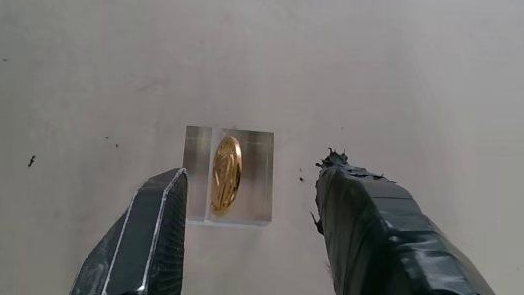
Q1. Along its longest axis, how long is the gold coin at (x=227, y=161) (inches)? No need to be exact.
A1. About 1 inch, I think.

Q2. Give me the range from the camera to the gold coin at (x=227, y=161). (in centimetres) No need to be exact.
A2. I'd say 13 centimetres.

